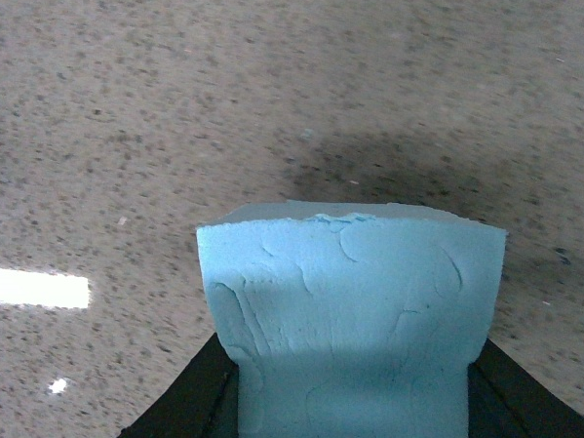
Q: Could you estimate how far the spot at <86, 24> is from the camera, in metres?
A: I'd estimate 0.167 m.
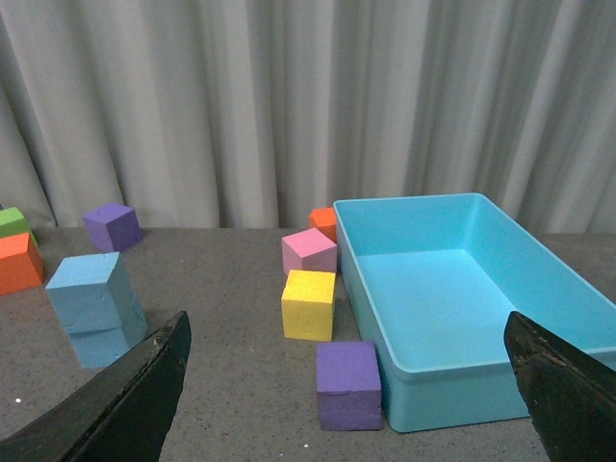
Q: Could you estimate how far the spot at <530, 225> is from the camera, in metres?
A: I'd estimate 0.740 m.
